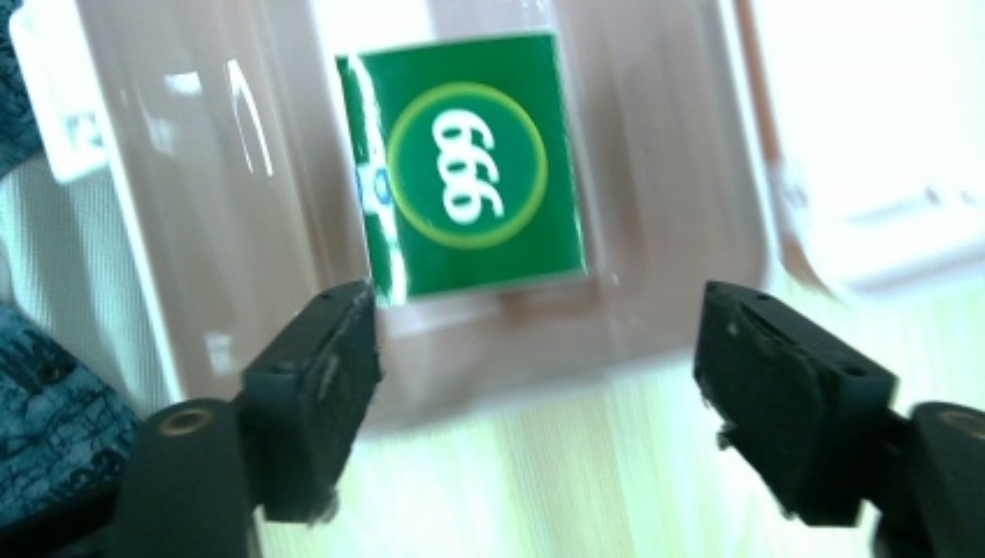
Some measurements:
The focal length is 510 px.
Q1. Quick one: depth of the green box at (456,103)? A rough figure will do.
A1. 15 centimeters

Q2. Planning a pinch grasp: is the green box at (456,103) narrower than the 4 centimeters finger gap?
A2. no

